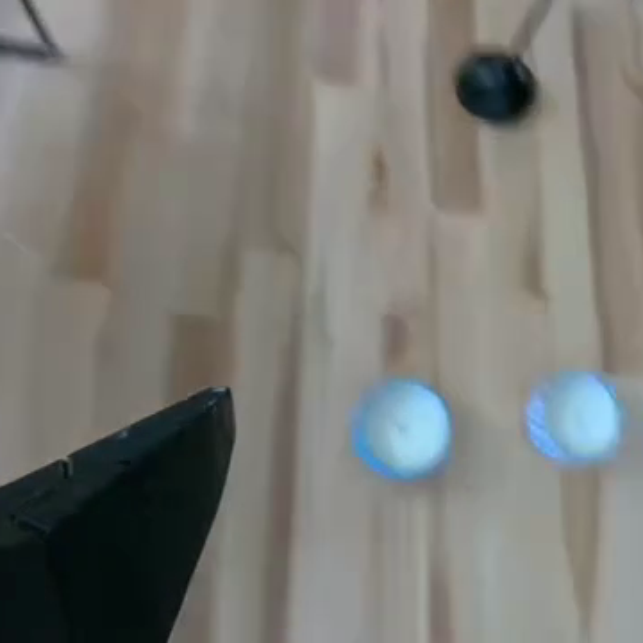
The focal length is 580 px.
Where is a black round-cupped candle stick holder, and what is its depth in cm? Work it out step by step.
Position in the image: (497, 86)
Edge pixels: (456, 88), (536, 88)
Size in pixels = 536 - 456 = 80 px
Real size ≈ 6.7 cm
Distance from the camera = focal length × real size / size in pixels = 580 × 6.7 / 80 = 48.6 cm
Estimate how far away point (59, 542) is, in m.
0.060
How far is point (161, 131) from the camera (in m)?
0.420
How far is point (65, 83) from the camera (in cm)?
41.6
